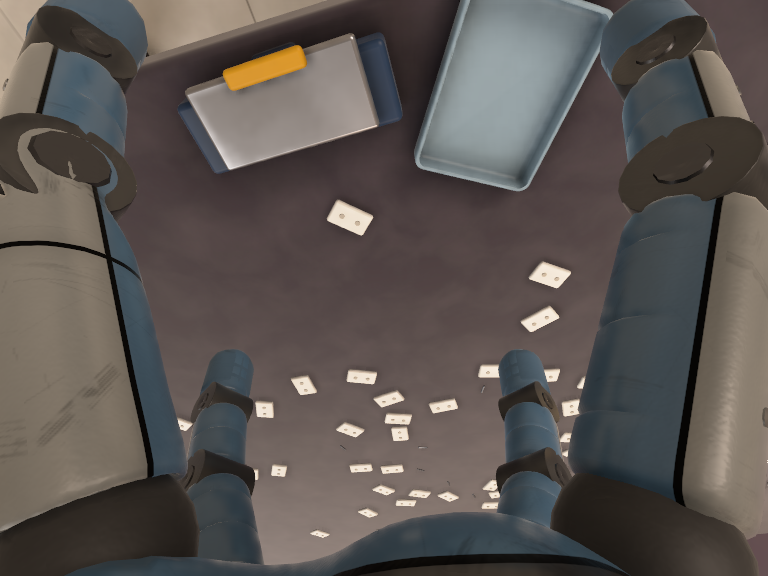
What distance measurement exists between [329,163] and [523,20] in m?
0.158

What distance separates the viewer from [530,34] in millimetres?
262

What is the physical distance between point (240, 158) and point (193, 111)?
39 mm

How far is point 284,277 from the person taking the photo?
1.293ft

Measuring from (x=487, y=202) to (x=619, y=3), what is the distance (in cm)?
14.8

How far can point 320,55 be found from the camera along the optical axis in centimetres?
24.1

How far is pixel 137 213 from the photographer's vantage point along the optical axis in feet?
1.136

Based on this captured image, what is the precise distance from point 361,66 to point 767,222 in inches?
9.35

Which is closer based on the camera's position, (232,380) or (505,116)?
(232,380)

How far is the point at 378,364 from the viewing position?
0.482 m

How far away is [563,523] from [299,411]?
532 millimetres

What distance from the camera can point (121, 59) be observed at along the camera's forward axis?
81 millimetres

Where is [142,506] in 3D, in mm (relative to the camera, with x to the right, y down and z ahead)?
(-25, 22, 43)

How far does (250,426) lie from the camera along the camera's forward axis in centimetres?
56.6

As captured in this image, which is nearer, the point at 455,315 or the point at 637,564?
the point at 637,564

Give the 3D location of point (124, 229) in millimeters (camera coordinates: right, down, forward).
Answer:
(-221, -50, 356)

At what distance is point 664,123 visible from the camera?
0.066 meters

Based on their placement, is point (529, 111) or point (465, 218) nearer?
point (529, 111)

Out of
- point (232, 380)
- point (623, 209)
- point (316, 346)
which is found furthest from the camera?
point (316, 346)

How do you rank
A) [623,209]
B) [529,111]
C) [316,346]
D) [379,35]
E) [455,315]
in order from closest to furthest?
[379,35]
[529,111]
[623,209]
[455,315]
[316,346]

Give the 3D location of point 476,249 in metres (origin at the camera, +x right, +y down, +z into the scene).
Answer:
(0.083, -0.035, 0.376)

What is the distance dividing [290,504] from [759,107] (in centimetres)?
80.0

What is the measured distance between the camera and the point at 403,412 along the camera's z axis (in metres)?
0.549
